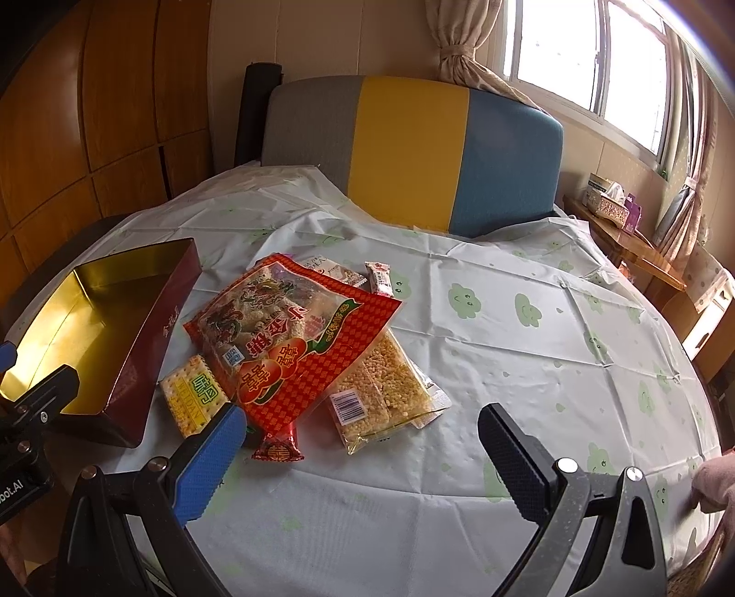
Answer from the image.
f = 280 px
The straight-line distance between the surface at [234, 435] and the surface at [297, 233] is 0.382 metres.
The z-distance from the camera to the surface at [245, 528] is 0.142 metres.
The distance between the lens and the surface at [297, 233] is 0.427 metres.
